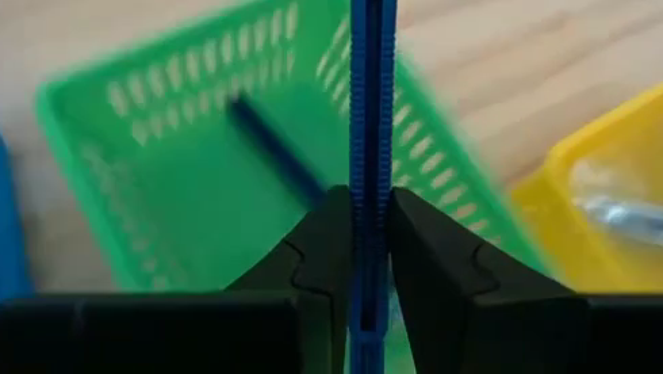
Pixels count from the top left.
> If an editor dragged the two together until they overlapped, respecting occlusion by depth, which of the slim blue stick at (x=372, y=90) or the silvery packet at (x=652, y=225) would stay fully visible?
The slim blue stick
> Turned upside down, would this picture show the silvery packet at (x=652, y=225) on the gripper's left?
Yes
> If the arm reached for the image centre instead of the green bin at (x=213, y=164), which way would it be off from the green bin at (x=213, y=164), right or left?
Right
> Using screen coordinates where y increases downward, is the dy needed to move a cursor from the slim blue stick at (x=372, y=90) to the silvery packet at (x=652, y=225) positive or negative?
Positive
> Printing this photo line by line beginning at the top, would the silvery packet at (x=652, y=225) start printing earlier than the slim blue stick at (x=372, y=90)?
No
